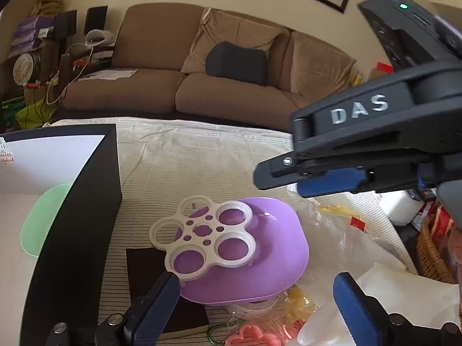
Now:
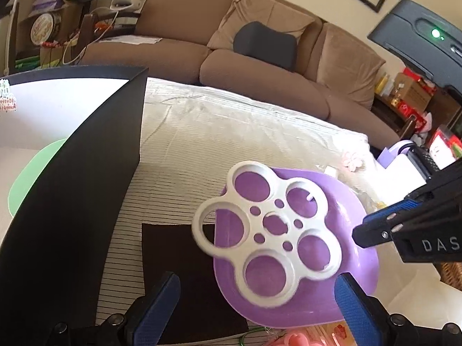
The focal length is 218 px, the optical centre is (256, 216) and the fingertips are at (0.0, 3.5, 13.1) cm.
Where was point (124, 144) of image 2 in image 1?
[108, 187]
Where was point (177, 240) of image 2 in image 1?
[155, 259]
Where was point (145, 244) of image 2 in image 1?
[130, 264]
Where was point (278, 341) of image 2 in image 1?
[235, 332]
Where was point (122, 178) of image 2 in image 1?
[109, 215]
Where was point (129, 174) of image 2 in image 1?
[115, 210]
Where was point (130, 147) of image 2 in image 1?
[113, 189]
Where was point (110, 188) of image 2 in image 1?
[100, 224]
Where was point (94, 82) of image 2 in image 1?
[77, 138]
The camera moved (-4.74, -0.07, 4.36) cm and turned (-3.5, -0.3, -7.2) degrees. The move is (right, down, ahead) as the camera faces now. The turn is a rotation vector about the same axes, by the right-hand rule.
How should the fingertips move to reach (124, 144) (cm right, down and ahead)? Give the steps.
In image 1: (108, 187)
Lens distortion: too large to triangulate
Depth ≈ 15.9 cm
Right of the camera ≈ -11.6 cm
Down from the camera ≈ -6.3 cm
From the fingertips = (right, down, depth) - fingertips = (-11.6, -6.3, 15.9) - (0.0, 3.5, 13.1) = (-11.6, -9.8, 2.8) cm
If I closed now, would that point be between the fingertips? no
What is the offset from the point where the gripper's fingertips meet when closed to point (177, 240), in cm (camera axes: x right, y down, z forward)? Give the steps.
In image 1: (155, 259)
Lens distortion: too large to triangulate
Depth ≈ 16.6 cm
Right of the camera ≈ -6.4 cm
Down from the camera ≈ 2.0 cm
From the fingertips = (right, down, depth) - fingertips = (-6.4, 2.0, 16.6) - (0.0, 3.5, 13.1) = (-6.4, -1.5, 3.5) cm
If I closed now, would that point be between the fingertips? no
